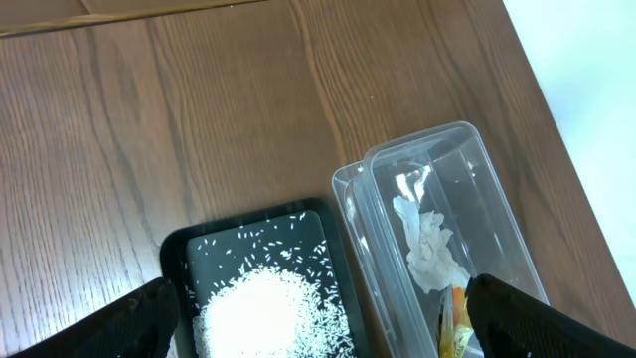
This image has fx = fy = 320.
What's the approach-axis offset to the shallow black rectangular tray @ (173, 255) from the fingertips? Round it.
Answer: 21 centimetres
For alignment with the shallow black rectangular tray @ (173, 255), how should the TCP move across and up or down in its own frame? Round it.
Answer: 16 centimetres left and 16 centimetres down
